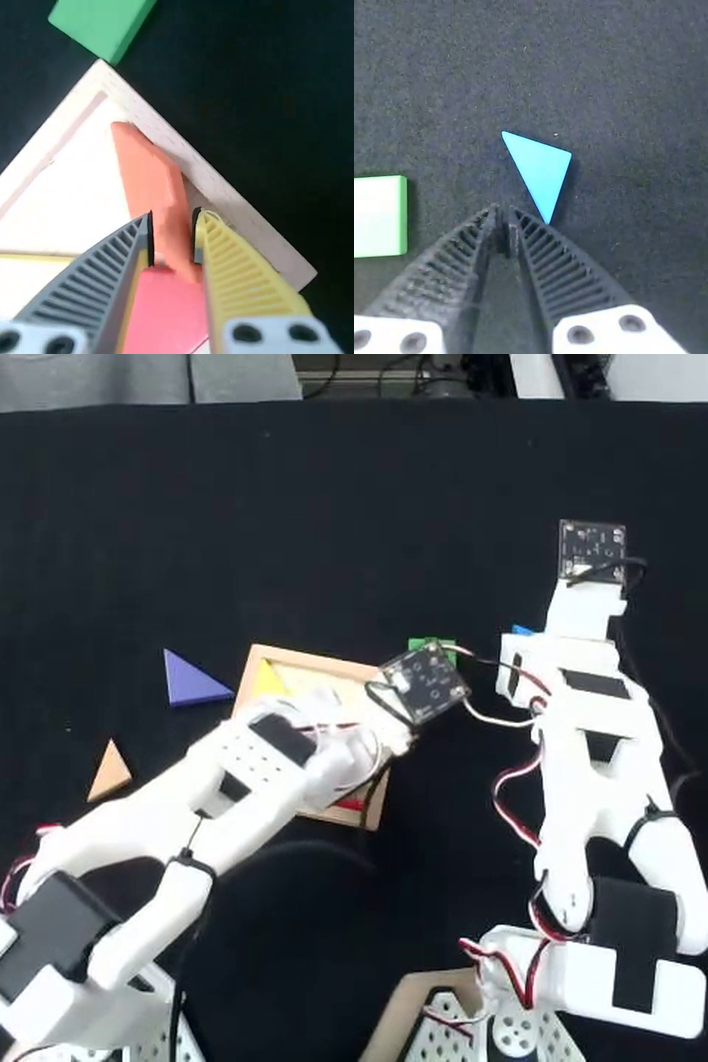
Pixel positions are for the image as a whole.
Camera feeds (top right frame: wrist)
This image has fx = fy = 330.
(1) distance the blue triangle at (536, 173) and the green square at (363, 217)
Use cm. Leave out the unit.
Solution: 8.0
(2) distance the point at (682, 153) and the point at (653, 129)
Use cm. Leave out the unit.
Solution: 1.8
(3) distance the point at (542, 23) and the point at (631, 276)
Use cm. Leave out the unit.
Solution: 13.1
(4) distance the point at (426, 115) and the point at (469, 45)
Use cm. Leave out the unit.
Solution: 4.2
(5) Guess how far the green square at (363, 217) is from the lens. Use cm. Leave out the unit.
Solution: 15.1
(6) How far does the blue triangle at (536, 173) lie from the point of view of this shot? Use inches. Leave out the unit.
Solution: 6.0
